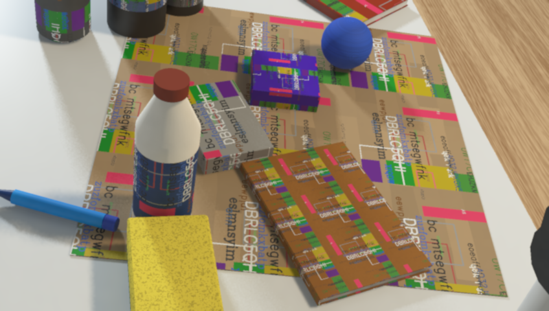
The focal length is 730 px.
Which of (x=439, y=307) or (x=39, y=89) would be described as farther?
(x=39, y=89)

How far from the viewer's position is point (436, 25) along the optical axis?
7.451 feet

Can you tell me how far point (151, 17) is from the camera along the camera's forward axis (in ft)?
3.023

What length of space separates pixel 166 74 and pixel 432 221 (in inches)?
13.30

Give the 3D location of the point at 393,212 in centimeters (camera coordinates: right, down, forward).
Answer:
(12.5, 5.9, 76.5)

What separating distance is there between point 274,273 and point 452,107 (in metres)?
0.372

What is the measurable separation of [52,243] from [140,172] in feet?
0.374

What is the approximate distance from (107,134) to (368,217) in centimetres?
29.6

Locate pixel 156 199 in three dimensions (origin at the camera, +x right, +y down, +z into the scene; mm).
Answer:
(-108, 40, 665)

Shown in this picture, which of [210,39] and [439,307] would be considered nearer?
[439,307]

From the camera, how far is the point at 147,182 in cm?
65.3

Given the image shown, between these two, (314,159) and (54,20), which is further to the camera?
(54,20)

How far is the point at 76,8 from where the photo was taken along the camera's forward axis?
876mm

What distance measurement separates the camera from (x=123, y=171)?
2.498 feet

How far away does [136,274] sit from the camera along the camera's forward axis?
620mm

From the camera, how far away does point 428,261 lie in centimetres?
72.2

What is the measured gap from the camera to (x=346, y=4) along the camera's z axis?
41.38 inches
